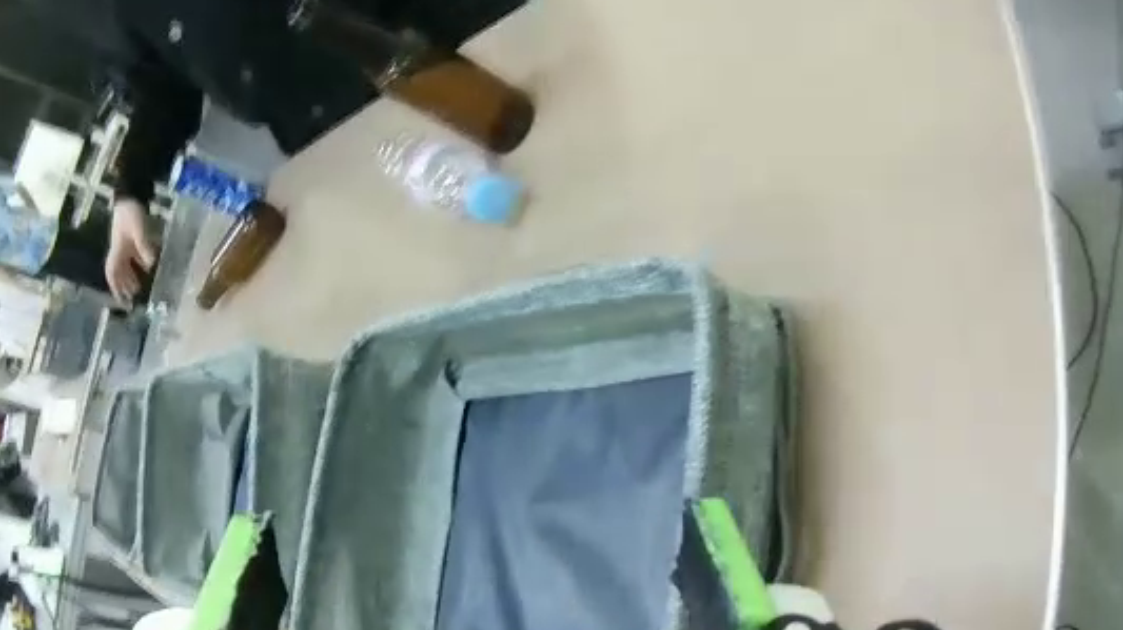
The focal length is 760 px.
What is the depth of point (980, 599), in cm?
22.8
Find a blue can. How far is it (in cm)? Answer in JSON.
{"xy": [194, 180], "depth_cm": 96.1}
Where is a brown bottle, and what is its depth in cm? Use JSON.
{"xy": [418, 74], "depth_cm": 51.6}
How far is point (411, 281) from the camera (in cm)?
63.1
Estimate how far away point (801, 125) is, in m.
0.366
